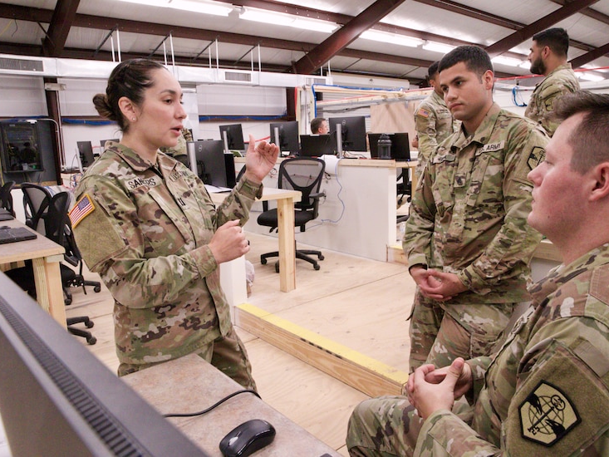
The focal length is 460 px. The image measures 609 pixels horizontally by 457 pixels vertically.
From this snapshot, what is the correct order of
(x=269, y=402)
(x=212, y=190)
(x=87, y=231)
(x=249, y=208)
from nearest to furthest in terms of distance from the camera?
(x=87, y=231), (x=249, y=208), (x=269, y=402), (x=212, y=190)

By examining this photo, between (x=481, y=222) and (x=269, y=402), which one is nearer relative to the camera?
(x=481, y=222)

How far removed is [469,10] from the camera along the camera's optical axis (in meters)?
9.95

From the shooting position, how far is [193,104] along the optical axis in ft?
30.3

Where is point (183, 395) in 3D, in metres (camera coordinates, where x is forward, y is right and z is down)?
(1.01, -0.26, 0.36)

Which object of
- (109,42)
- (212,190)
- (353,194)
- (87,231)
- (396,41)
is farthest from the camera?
(396,41)

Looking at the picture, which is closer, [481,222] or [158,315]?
[158,315]

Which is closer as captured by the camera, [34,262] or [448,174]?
[448,174]

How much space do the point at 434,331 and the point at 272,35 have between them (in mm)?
9725

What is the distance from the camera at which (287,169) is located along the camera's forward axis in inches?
177

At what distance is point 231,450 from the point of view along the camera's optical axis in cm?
77

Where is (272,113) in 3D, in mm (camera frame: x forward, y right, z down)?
(12408, -845, -3078)

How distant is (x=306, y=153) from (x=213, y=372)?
13.6 ft

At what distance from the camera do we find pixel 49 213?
3179 mm

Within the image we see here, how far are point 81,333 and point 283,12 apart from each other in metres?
7.09

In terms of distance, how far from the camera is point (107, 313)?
11.3 feet

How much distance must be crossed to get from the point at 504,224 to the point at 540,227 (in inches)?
26.5

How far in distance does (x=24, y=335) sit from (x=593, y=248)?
0.85m

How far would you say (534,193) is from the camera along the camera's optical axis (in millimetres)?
934

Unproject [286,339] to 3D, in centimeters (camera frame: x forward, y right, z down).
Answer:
(275, -11, 66)

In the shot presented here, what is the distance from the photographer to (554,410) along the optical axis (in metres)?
0.67

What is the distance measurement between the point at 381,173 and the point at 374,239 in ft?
2.13

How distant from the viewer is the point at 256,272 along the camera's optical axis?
428 cm
